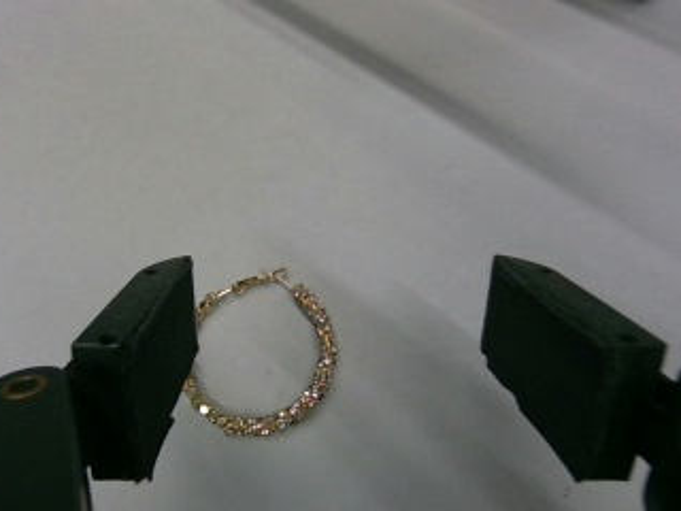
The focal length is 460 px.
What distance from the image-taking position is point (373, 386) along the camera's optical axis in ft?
0.405

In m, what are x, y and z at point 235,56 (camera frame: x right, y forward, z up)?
(-0.039, 0.169, 0.074)

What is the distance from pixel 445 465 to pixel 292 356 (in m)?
0.047

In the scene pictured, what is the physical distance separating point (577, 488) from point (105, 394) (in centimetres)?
11.0

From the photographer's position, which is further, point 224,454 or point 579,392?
point 224,454

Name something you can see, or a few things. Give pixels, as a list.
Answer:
- gold hoop (269, 356)

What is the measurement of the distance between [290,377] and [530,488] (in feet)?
0.210

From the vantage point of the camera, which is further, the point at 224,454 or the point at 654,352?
the point at 224,454

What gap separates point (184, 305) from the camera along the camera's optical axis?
88 millimetres

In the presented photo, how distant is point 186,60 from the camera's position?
0.552 ft

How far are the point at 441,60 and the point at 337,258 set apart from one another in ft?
0.275

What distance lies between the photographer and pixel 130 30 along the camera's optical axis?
0.573ft

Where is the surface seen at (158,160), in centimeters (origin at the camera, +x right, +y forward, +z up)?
(-6.2, 15.1, 3.2)

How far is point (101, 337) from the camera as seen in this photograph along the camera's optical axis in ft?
0.214

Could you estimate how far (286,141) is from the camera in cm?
15.4

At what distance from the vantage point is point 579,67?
16.5 cm

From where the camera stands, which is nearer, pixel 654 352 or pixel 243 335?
pixel 654 352

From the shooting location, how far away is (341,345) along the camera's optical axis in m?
0.128
